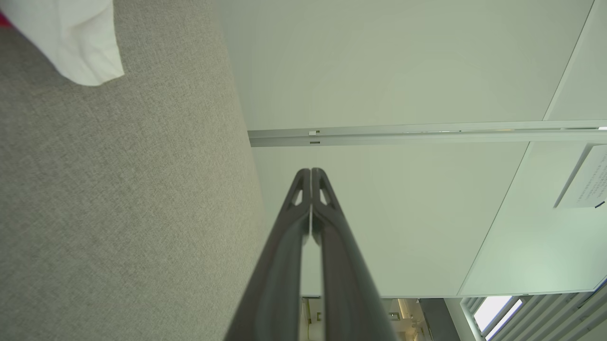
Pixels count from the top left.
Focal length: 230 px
how far between the point at (x=266, y=185) and the pale wall at (x=403, y=71)
Give it in inches.
Answer:
Somewhere around 23.3 inches.
What's the depth to the pale wall at (x=403, y=71), in inches?
Answer:
The pale wall at (x=403, y=71) sits about 24.8 inches away.
Assess if the point at (x=431, y=79) is at a larger distance from the camera than the point at (x=363, y=148). Yes or no?
Answer:
no
How far apart, point to point, are the point at (x=216, y=321) and the point at (x=431, y=79), in inches?
Answer:
Just about 28.6 inches.
Of the point at (x=221, y=275) and the point at (x=311, y=19), which sits deeper in the scene?
Answer:
That's the point at (x=311, y=19).
How far is the point at (x=266, y=185) from where the picture was taken, in inches?
Answer:
I'd say 34.9 inches.
How far would I have to move to get from the point at (x=363, y=148) to the point at (x=221, y=275) in a straight line, in inches?
Answer:
~22.7 inches
What is the depth value of the point at (x=216, y=321), in inches?
Answer:
About 11.1 inches.
